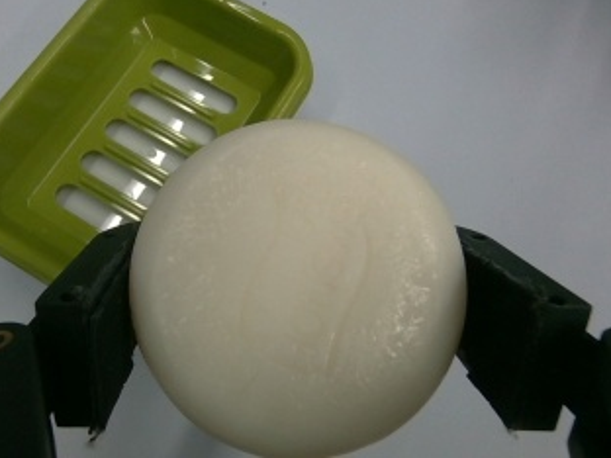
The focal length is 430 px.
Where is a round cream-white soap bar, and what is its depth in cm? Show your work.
Position in the image: (298, 288)
Edges: (132, 282), (465, 294)
Size in the image = sqrt((465 - 132)**2 + (294 - 282)**2) = 333 px
Physical size ~ 6.0 cm
Distance from the camera = focal length * physical size / size in the image = 430 * 6.0 / 333 = 7.7 cm
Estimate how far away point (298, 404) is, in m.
0.07
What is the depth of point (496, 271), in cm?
7.5
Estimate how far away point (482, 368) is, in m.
0.08
